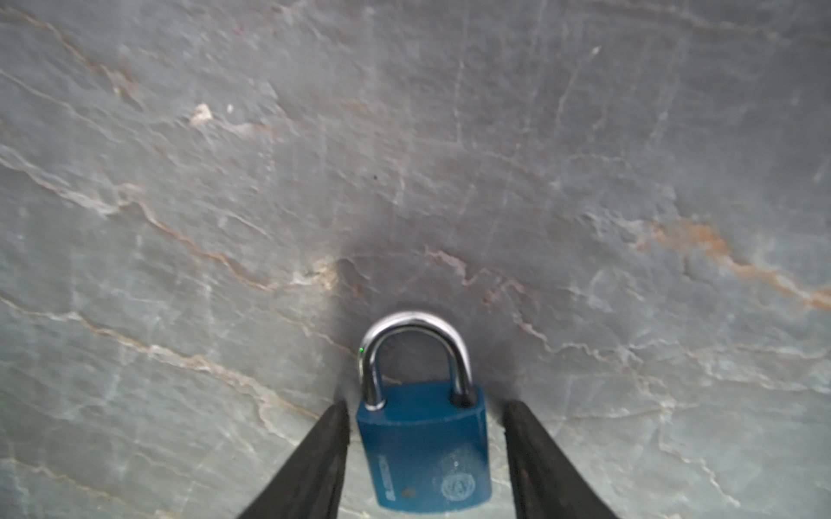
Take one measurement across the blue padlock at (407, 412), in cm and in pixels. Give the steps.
Physical size ~ 3.9 cm
Edges: (356, 416), (484, 407)
Apparent size = sqrt((484 - 356)**2 + (416 - 407)**2) = 128 px
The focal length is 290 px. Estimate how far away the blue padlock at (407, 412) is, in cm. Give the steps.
Distance from the camera = focal length * physical size / apparent size = 290 * 3.9 / 128 = 8.8 cm
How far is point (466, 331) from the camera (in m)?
0.088
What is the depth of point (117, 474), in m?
0.105
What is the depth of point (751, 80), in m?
0.068
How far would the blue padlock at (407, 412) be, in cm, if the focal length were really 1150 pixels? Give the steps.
Distance from the camera = focal length * physical size / apparent size = 1150 * 3.9 / 128 = 35.0 cm
